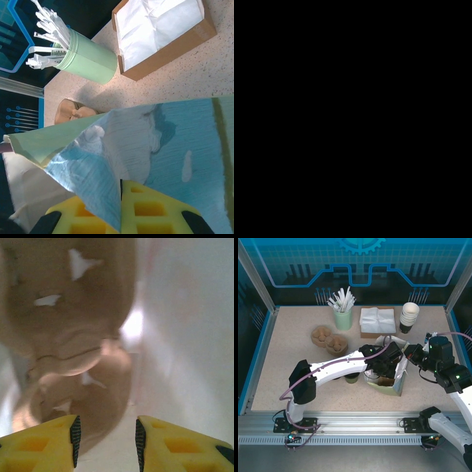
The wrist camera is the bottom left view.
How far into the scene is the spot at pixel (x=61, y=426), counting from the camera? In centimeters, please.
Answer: Estimated at 7.5 centimeters.
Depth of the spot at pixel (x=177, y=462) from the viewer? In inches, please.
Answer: Around 2.2 inches.
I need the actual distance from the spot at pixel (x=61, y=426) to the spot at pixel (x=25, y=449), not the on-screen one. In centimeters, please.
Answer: That's roughly 1.6 centimeters.
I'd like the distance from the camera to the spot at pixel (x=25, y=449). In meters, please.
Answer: 0.063 meters, roughly.
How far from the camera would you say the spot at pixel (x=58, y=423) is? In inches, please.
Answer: Estimated at 3.1 inches.
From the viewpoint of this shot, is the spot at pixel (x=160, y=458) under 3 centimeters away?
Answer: No.
